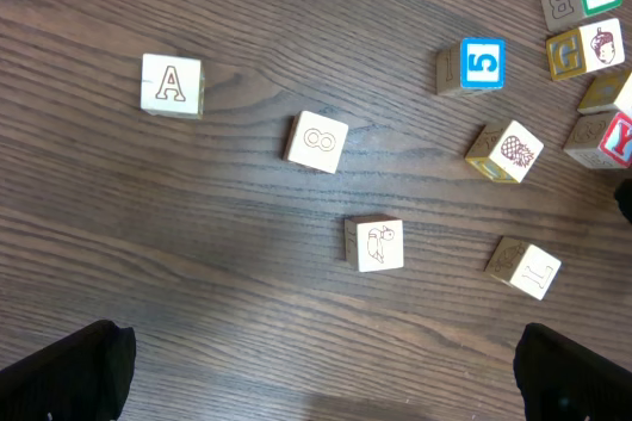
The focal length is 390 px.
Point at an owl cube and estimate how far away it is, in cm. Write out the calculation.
Position in the image: (576, 61)
Edges: (579, 28), (591, 71)
Size in pixels = sqrt((591 - 579)^2 + (71 - 28)^2) = 45 px
Actual size ≈ 2.9 cm
Distance = focal length * actual size / size in pixels = 390 * 2.9 / 45 = 25.1 cm
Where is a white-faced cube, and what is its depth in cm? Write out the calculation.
Position in the image: (173, 74)
Edges: (142, 84), (203, 89)
Size in pixels = sqrt((203 - 142)^2 + (89 - 84)^2) = 61 px
Actual size ≈ 3.2 cm
Distance = focal length * actual size / size in pixels = 390 * 3.2 / 61 = 20.5 cm
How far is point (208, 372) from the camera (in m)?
0.258
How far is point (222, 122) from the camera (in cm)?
24.4
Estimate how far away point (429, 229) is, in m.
0.278
